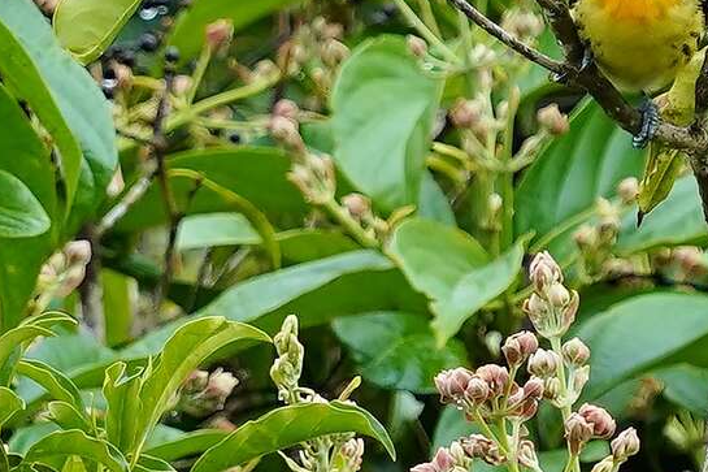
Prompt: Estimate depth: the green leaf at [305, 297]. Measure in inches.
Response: 32.0 inches.

